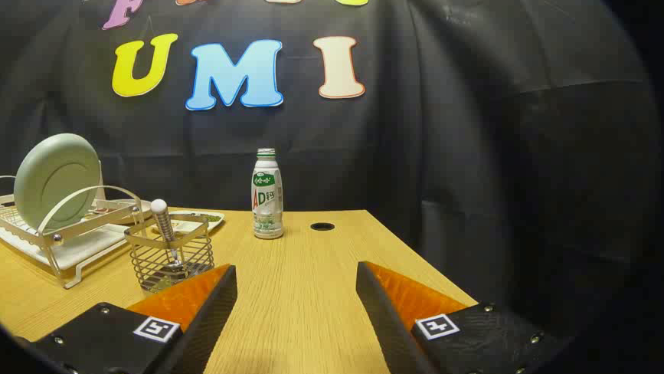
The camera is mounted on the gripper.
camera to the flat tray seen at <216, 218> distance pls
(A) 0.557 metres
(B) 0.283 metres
(A) 0.557 metres
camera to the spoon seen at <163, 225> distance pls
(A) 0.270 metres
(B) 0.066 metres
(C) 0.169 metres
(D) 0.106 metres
(C) 0.169 metres
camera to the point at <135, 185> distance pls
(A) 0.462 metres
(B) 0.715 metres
(B) 0.715 metres
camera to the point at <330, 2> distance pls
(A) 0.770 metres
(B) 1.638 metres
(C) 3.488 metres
(A) 0.770 metres
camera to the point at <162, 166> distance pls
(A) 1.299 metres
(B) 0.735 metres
(B) 0.735 metres
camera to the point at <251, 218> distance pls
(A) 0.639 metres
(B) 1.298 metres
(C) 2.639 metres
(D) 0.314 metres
(A) 0.639 metres
